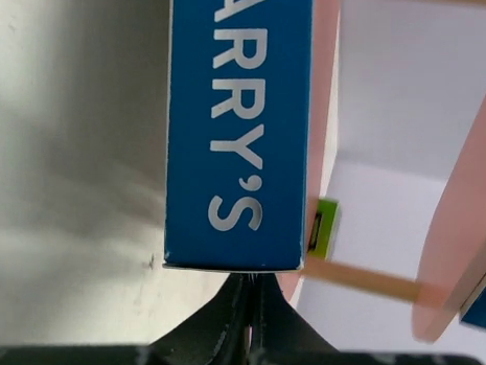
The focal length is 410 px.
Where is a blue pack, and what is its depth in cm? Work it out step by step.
Location: (239, 58)
Edge pixels: (169, 117), (309, 120)
Size in the image = √((309 − 169)² + (120 − 117)²) = 140 px
Actual size ≈ 3.5 cm
Depth = focal length × actual size ÷ size in the image = 410 × 3.5 ÷ 140 = 10.2 cm
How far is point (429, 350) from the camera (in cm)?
85.5
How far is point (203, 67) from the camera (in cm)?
10.3
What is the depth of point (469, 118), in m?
0.700
